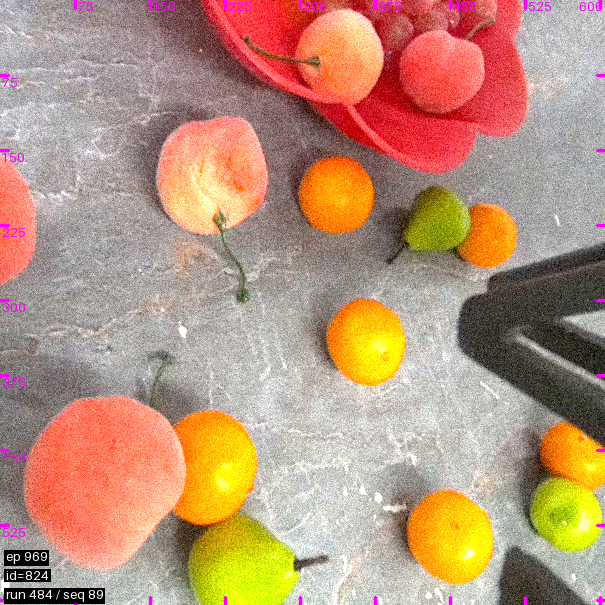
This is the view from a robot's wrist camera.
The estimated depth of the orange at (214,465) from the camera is 0.190 metres.
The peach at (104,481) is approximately 0.039 metres in width.
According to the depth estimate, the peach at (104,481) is 0.160 metres from the camera.
